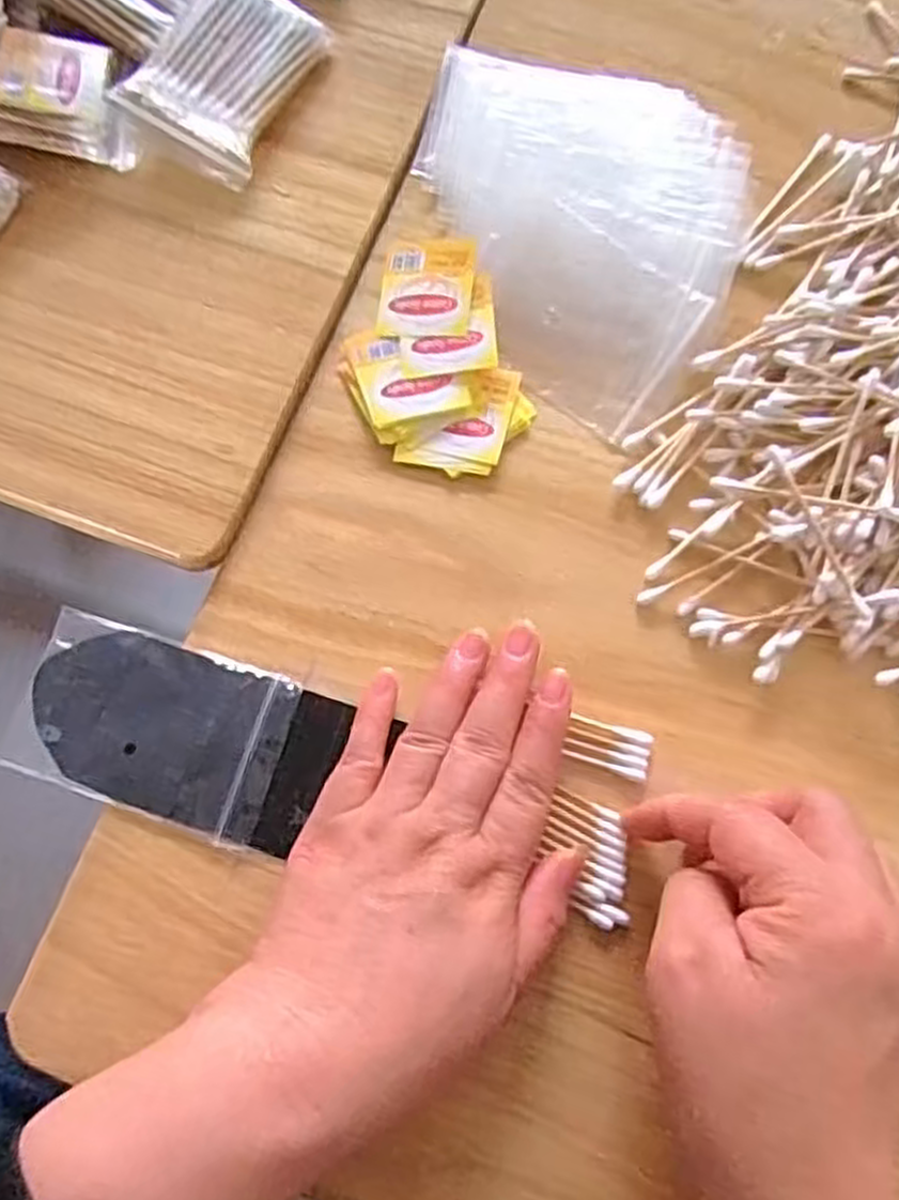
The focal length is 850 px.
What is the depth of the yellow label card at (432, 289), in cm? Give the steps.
Opposite edges: (380, 287), (473, 287)
Physical size ≈ 3.9 cm
Size in pixels = 473 − 380 = 93 px
Distance = focal length × physical size / size in pixels = 850 × 3.9 / 93 = 35.6 cm
